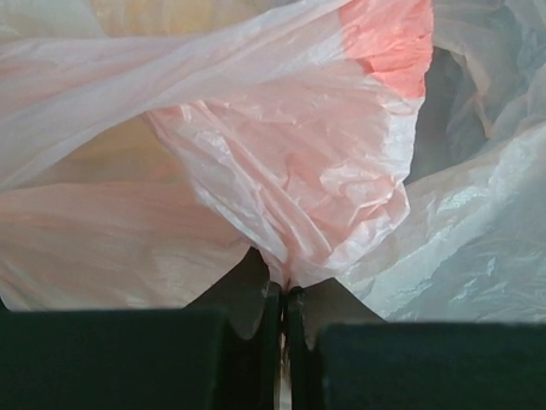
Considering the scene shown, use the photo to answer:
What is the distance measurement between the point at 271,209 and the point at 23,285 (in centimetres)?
11.5

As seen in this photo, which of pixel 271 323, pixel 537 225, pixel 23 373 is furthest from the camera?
pixel 537 225

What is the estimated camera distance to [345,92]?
0.119 m

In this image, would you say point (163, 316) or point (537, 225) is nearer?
point (163, 316)

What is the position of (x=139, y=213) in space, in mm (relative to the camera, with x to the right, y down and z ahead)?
(-47, 3, 165)

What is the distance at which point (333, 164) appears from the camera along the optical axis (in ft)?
0.390

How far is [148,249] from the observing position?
0.547 ft

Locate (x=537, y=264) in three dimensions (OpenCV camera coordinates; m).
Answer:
(0.116, 0.026, 0.199)

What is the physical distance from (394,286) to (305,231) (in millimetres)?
99

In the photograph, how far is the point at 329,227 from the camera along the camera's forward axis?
0.114m

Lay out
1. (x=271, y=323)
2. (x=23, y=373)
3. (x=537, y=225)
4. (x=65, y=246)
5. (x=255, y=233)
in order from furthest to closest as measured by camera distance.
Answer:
(x=537, y=225) → (x=65, y=246) → (x=255, y=233) → (x=271, y=323) → (x=23, y=373)

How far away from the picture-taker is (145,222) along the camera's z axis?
166 millimetres

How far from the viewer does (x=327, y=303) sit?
0.291 feet

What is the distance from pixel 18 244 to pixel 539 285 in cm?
20.9

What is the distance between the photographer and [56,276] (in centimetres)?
17.3

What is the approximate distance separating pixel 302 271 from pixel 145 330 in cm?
6.9

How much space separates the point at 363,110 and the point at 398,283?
0.098 meters

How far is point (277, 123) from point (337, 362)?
93mm

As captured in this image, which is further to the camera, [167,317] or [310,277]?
[310,277]

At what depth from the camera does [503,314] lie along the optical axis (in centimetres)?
19.7

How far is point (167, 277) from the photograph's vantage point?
0.548 feet

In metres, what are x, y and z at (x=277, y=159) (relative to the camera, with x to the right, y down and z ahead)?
(0.001, -0.012, 0.117)

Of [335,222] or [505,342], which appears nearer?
[505,342]
